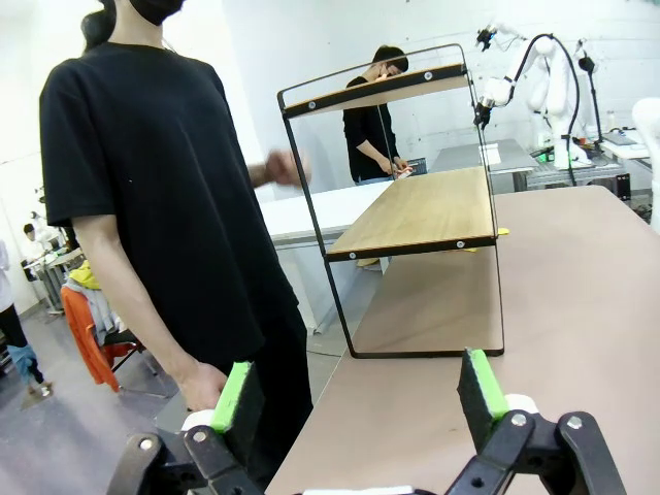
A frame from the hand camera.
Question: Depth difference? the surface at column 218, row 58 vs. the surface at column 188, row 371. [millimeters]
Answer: 1254

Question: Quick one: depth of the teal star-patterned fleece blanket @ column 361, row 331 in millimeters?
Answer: teal star-patterned fleece blanket not found

